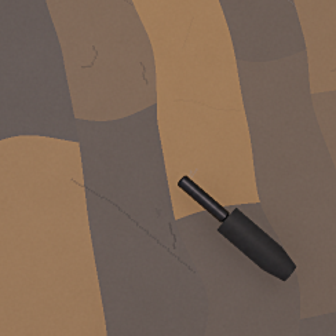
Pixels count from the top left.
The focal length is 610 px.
How much distance separates the camera from the plug at <244, 233>? [centimetres] Answer: The camera is 17.8 cm from the plug at <244, 233>.
Estimate the camera's range to the surface at <236, 318>. [centimetres] Answer: Looks like 18.0 cm.
Please verify whether the lens is less than 10 cm from the surface at <113, 170>. Yes or no? Answer: No
What's the camera's distance to the surface at <303, 331>? [centimetres] Answer: 18.0 cm.
Check: the surface at <46, 181> nearer than 7.8 cm to camera? Yes or no? Answer: No
